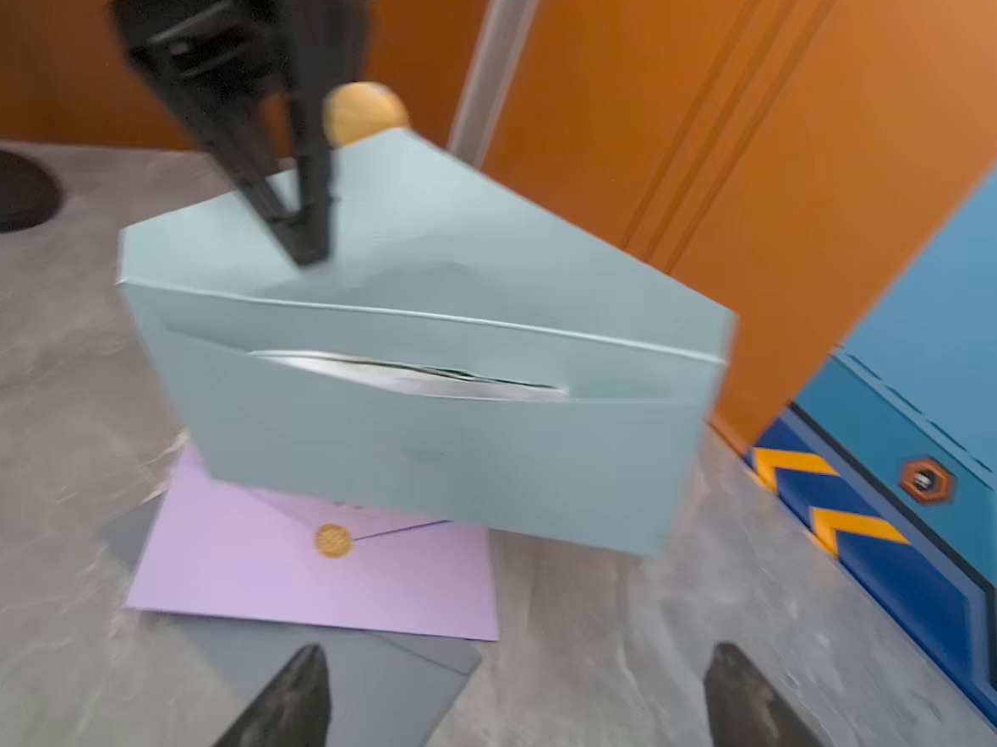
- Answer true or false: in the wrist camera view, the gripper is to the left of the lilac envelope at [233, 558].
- false
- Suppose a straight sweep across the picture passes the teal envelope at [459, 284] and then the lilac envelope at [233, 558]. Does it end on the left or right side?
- left
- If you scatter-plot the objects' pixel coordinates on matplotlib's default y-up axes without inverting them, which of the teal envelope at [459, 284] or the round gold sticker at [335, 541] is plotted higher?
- the round gold sticker
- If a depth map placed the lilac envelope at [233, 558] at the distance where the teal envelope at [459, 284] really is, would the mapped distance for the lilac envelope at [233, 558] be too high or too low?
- too low
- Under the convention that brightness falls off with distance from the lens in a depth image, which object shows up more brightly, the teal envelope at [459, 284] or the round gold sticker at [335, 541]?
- the teal envelope
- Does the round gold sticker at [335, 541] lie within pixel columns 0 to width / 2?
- yes
